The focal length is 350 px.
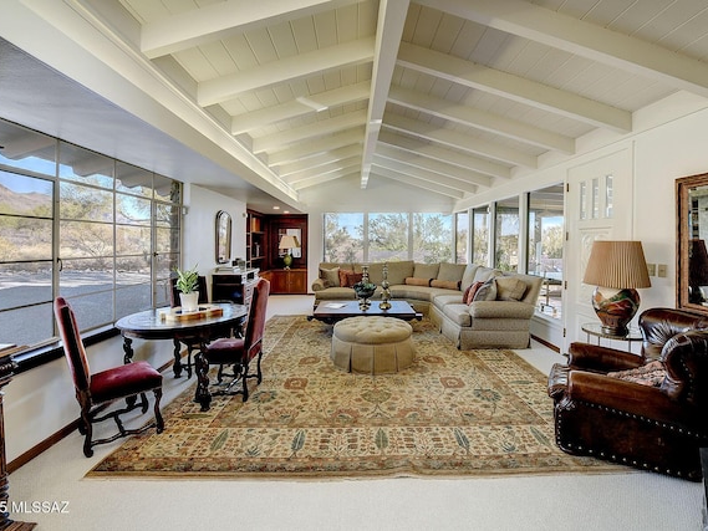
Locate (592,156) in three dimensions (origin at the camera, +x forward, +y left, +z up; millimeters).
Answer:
(3721, -2589, 1185)

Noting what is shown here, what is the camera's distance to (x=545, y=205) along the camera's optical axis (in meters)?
4.93

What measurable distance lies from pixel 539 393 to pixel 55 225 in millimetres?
4287

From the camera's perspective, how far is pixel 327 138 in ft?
18.1

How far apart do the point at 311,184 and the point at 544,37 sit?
21.7 feet

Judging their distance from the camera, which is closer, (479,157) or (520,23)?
(520,23)

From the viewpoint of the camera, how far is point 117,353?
3198 millimetres

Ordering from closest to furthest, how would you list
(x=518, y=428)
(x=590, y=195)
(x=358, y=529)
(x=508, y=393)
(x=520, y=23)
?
(x=358, y=529), (x=520, y=23), (x=518, y=428), (x=508, y=393), (x=590, y=195)

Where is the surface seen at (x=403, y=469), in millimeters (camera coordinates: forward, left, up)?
(2099, -302, -1235)

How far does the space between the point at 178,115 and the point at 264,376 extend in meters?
2.54

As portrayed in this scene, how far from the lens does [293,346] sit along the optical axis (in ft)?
15.2

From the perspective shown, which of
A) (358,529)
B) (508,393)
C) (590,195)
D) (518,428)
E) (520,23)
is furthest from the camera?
(590,195)

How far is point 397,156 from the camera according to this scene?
676cm

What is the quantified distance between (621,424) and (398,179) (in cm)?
738

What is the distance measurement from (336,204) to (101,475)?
767cm

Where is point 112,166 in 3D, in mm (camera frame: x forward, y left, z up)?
(3428, 2351, 970)

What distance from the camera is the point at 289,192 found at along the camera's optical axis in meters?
7.53

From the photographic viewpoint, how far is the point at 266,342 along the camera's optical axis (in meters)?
4.81

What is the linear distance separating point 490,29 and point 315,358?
3.58 metres

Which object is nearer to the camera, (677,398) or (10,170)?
(677,398)

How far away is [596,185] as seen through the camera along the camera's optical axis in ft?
12.2

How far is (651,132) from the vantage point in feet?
9.70

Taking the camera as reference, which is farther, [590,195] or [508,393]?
[590,195]
